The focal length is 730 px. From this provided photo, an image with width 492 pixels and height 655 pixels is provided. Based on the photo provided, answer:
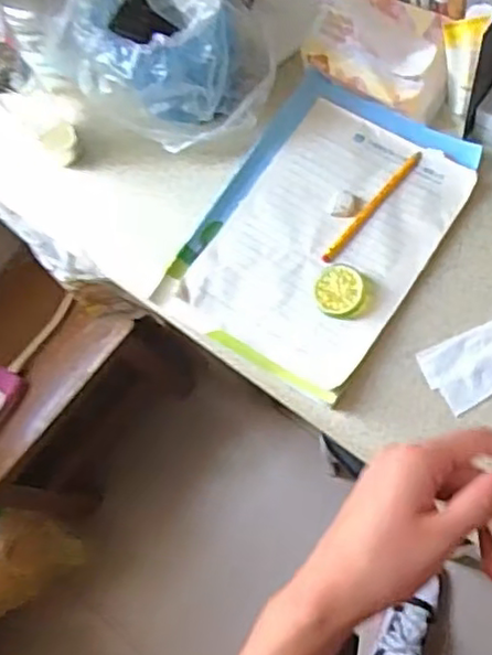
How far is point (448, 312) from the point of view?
647mm

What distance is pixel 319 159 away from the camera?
702 millimetres

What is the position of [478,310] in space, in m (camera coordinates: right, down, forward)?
(0.210, -0.015, 0.643)

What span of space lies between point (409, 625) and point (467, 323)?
2.439 feet

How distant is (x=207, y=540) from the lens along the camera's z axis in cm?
142.2

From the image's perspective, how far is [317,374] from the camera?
629mm

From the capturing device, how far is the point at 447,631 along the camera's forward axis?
1.246 meters

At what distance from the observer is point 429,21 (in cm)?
65.1

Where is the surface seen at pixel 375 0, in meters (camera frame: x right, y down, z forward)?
(0.122, -0.308, 0.658)

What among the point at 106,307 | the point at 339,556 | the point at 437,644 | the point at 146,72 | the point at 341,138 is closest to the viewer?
the point at 339,556

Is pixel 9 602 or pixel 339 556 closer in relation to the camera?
pixel 339 556

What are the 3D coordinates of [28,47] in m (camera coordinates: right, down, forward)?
(-0.216, -0.280, 0.734)

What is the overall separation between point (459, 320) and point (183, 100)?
33.0 cm

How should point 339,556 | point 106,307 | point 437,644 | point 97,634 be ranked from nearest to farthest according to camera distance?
point 339,556 < point 106,307 < point 437,644 < point 97,634

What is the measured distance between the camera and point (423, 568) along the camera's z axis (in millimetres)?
373

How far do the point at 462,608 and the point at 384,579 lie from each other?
0.994 meters

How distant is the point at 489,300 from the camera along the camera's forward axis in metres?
0.644

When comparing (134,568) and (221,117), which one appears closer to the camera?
(221,117)

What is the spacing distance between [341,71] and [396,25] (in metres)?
0.069

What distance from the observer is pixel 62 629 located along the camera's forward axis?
4.478 feet

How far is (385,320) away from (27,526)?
861mm

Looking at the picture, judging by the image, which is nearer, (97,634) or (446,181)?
(446,181)

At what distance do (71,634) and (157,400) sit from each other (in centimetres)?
43.2
